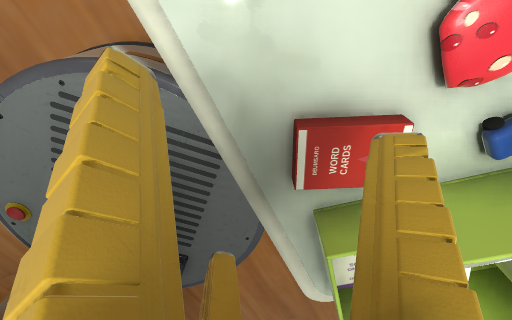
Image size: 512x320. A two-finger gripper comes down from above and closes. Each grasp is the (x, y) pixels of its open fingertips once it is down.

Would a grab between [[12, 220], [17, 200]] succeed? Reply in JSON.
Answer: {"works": true}

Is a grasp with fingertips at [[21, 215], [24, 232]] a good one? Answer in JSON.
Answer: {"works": false, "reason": "finger_hits_object"}

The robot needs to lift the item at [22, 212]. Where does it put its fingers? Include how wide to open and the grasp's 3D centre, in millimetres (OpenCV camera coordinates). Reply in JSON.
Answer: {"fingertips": [[10, 221], [25, 201]], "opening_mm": 75, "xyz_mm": [-478, 104, 529]}

